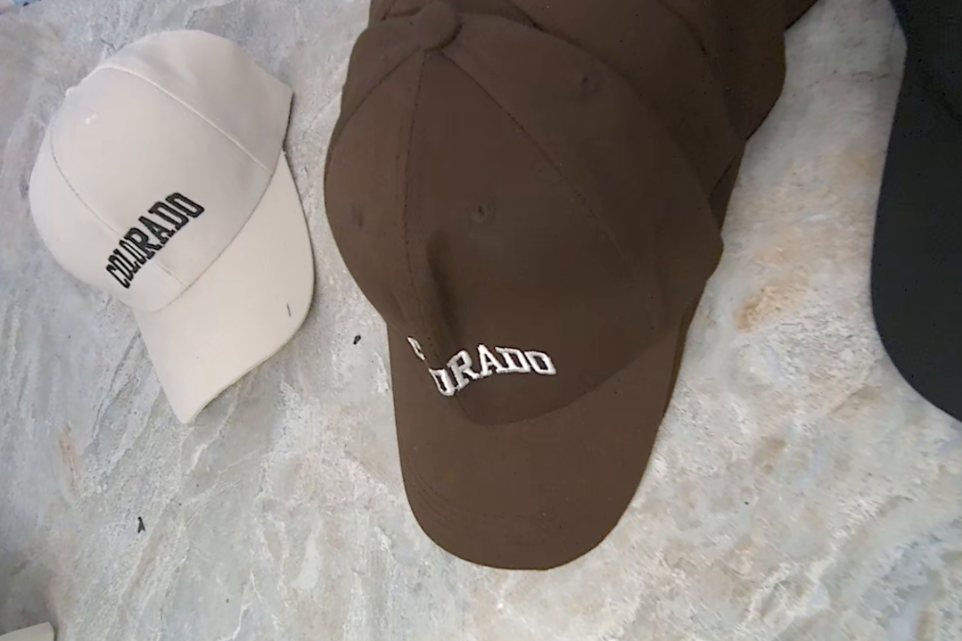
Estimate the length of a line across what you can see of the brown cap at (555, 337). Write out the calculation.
Real size ≈ 22.0 cm
Edges: (464, 13), (609, 529)
Size in the image = √((609 − 464)² + (529 − 13)²) = 536 px
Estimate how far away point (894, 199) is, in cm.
25.2
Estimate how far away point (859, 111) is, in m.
0.277
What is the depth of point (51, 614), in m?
0.488
